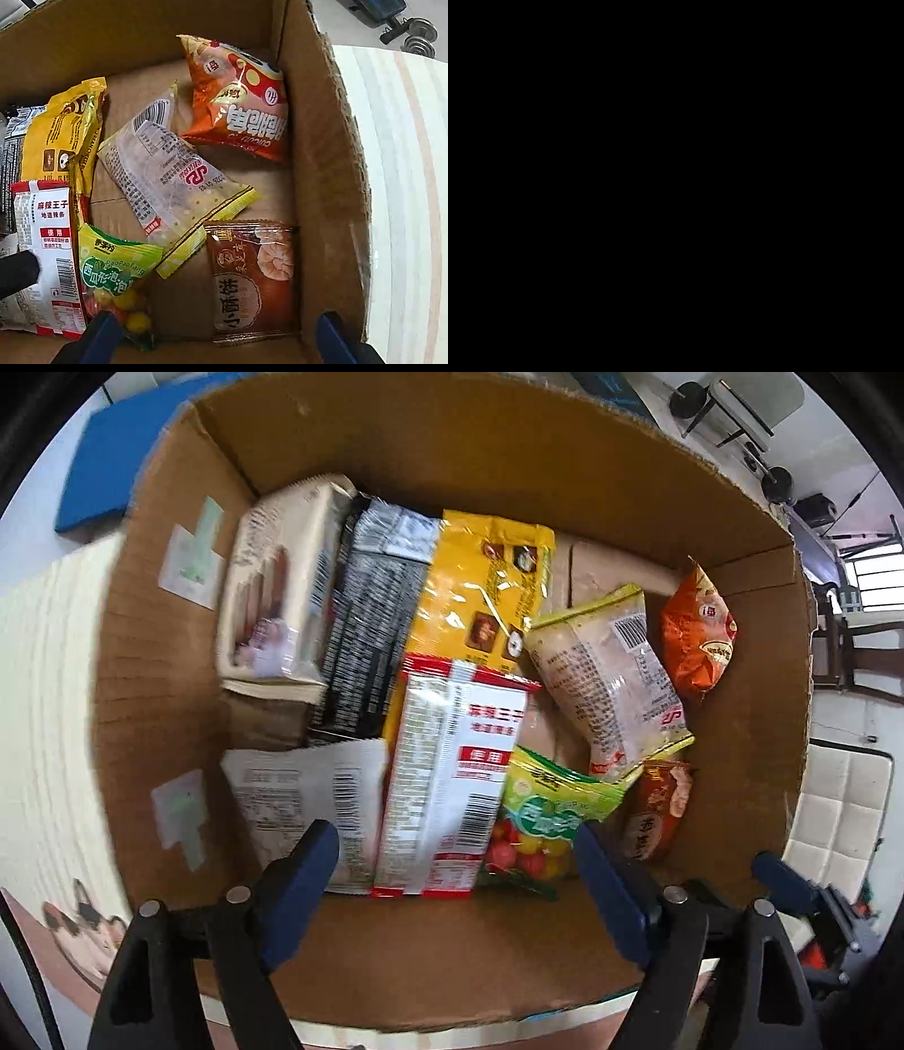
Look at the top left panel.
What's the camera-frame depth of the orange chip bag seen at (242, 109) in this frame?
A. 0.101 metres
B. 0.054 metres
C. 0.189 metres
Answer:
C.
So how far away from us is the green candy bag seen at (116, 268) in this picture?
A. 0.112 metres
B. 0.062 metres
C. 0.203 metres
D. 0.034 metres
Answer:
C.
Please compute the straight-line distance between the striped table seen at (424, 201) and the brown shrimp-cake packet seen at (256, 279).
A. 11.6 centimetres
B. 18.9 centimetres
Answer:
B.
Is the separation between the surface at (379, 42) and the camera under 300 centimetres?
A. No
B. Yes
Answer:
B.
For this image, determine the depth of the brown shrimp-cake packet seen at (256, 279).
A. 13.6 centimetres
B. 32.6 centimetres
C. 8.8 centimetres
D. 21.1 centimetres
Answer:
D.
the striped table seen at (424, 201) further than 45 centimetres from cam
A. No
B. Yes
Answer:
A.
